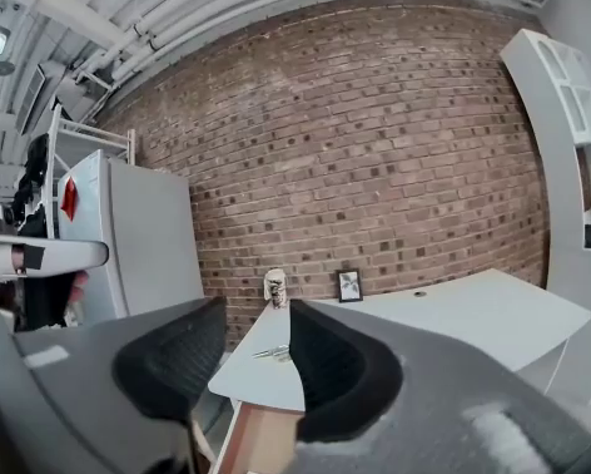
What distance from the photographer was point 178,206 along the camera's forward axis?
0.82m

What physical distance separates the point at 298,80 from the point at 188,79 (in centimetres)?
77.6

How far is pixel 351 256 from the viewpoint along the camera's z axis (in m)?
0.90

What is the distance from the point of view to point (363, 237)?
2.885 ft

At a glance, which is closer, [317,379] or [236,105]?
[317,379]

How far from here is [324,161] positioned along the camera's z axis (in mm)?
852

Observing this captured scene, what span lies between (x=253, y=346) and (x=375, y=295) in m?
0.59

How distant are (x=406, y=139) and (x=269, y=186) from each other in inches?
27.45

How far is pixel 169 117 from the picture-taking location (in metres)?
0.93

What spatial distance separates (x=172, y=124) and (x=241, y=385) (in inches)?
55.35

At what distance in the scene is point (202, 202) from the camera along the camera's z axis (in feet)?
3.21

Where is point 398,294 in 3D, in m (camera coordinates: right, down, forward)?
(0.479, 0.268, 0.851)

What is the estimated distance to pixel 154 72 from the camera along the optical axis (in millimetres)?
885

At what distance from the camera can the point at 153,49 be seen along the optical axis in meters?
0.64

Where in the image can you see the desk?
[445, 314]

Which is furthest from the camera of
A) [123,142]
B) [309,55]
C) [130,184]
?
[123,142]

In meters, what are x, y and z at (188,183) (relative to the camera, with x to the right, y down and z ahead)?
(-0.587, -0.287, 0.905)

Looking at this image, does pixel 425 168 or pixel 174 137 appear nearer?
pixel 425 168
